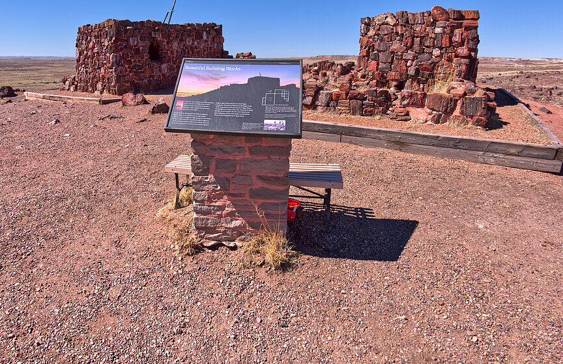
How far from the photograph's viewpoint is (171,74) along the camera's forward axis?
17.0 m

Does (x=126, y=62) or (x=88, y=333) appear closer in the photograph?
(x=88, y=333)

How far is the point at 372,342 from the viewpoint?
2.94 m

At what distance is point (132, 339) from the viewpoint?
2.82m

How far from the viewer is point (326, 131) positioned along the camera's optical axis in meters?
9.07

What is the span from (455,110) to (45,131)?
11.1m

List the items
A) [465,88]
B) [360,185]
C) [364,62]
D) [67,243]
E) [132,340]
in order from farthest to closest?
1. [364,62]
2. [465,88]
3. [360,185]
4. [67,243]
5. [132,340]

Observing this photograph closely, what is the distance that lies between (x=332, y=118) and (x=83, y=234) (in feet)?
25.2

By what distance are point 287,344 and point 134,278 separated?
5.81 feet

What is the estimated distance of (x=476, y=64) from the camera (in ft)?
42.6

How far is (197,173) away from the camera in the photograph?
386 centimetres

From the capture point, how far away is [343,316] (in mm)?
3199

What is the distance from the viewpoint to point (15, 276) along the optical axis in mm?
3515

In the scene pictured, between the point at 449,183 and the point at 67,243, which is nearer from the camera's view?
the point at 67,243

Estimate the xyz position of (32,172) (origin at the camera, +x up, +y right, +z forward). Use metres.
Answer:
(0.19, -4.85, 6.49)

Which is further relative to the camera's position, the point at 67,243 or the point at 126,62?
the point at 126,62

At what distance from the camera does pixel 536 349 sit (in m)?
2.90

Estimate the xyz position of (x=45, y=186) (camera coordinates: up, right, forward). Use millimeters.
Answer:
(-79, -4112, 5826)

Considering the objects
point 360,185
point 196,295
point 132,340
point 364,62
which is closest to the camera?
point 132,340

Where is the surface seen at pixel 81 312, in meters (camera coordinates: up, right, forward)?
(-1.21, -1.85, 3.08)

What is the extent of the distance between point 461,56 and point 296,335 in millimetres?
10767

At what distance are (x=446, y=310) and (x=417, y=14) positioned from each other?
1065 cm

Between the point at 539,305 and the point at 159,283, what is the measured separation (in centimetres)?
365
